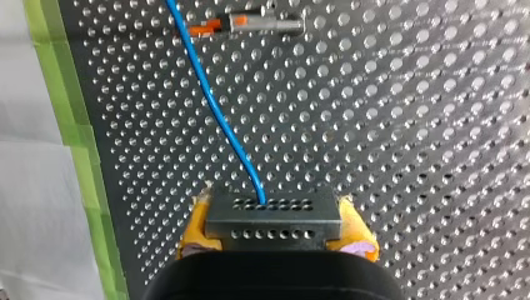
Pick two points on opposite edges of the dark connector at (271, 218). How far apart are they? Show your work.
Physical size ~ 4.0 cm
Opposite edges: (205, 218), (340, 220)
Size in the image = sqrt((340 - 205)**2 + (220 - 218)**2) = 135 px
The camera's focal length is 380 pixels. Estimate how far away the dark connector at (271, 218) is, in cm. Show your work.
Distance from the camera = focal length * physical size / size in the image = 380 * 4.0 / 135 = 11.3 cm
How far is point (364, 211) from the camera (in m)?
0.358
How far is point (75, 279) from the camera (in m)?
0.544
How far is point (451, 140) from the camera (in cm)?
31.2
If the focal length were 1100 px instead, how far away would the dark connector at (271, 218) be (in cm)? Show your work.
Distance from the camera = focal length * physical size / size in the image = 1100 * 4.0 / 135 = 32.6 cm
